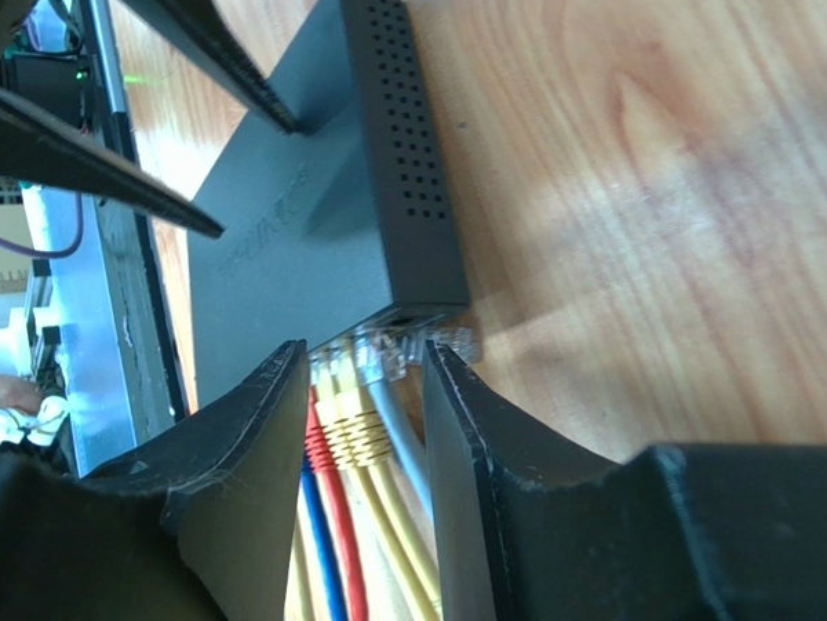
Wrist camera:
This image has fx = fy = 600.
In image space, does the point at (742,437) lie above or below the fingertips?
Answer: below
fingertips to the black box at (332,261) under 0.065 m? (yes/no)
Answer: yes
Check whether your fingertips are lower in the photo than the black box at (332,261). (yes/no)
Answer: yes
